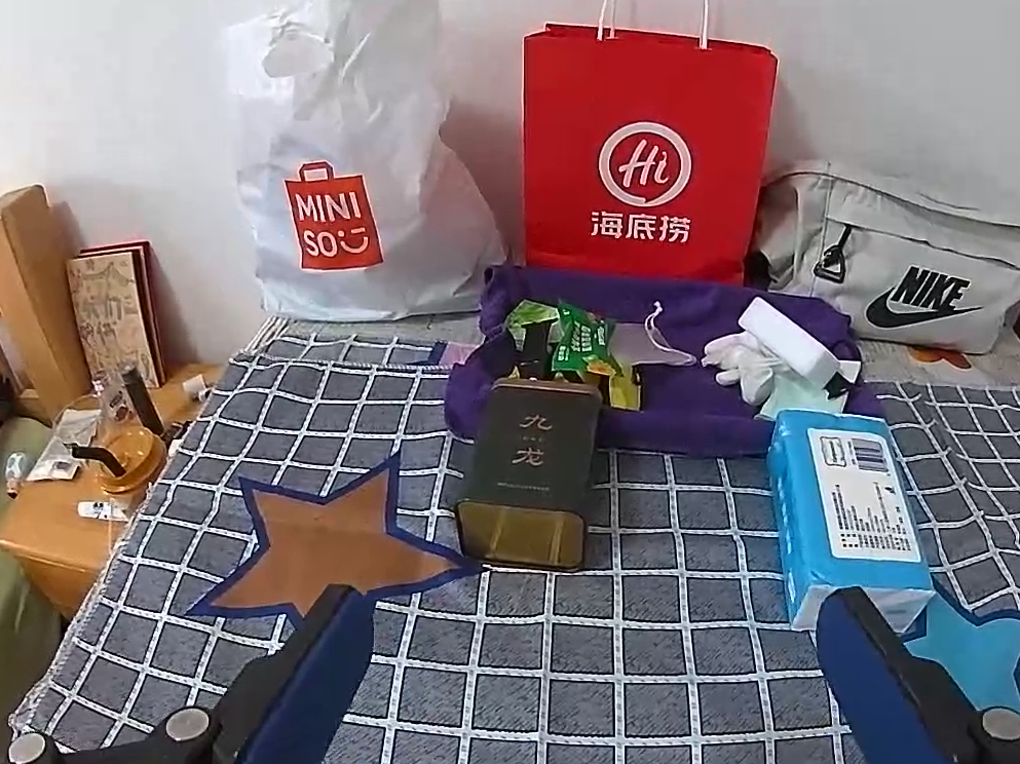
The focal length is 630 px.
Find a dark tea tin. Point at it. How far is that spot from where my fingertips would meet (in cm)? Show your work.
Where the fingertips would meet: pixel (594, 589), depth ≈ 13.1 cm
Dark tea tin: pixel (527, 470), depth ≈ 38.5 cm
Forward = object depth - fingertip depth = 38.5 - 13.1 = 25.4 cm
Right of the fingertips ≈ -4.1 cm
Down from the fingertips ≈ -0.6 cm
Distance = √(forward² + right² + down²) = √(25.4² + (-4.1)² + (-0.6)²) = 25.7 cm
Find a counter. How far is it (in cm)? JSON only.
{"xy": [657, 737], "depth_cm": 32.2}
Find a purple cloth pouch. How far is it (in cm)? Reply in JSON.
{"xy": [688, 326], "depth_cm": 61.5}
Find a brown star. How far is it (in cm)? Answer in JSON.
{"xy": [318, 543], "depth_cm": 39.9}
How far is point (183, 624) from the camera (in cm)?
33.1
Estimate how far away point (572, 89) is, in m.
0.507
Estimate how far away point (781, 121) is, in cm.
63.1
